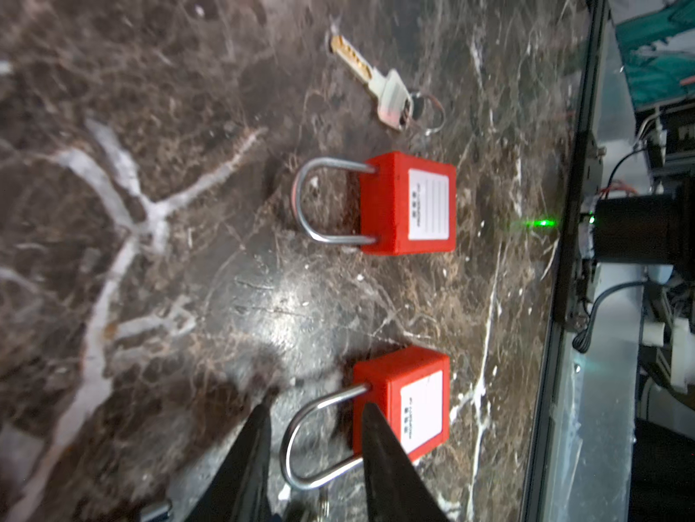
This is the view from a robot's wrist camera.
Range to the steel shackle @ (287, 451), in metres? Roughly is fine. 0.10
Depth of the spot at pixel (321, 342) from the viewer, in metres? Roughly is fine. 0.12
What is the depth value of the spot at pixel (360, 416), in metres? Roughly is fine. 0.13
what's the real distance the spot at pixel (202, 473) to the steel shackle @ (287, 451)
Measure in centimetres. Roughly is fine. 3
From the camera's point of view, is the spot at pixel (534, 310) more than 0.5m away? no
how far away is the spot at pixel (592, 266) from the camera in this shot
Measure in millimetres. 337
